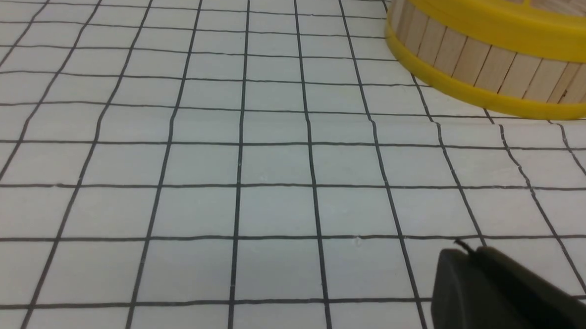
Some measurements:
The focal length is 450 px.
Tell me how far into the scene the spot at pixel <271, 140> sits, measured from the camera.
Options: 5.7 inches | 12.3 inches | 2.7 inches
12.3 inches
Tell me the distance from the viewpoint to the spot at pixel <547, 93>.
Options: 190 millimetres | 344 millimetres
344 millimetres
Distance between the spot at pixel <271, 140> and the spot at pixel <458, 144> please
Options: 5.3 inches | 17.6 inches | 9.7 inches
5.3 inches
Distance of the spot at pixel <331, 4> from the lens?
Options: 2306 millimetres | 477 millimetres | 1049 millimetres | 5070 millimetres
477 millimetres
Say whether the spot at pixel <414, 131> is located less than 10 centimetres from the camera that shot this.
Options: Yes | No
No
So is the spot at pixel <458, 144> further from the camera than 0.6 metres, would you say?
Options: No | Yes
No
